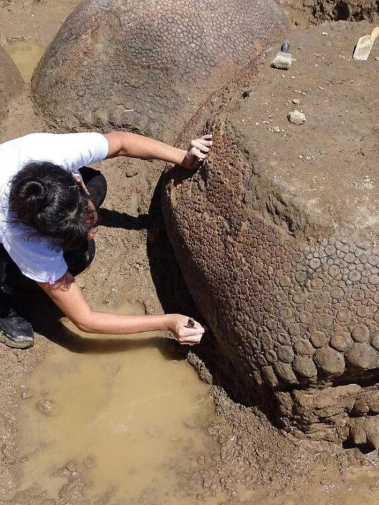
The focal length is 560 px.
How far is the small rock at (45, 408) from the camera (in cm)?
200.6
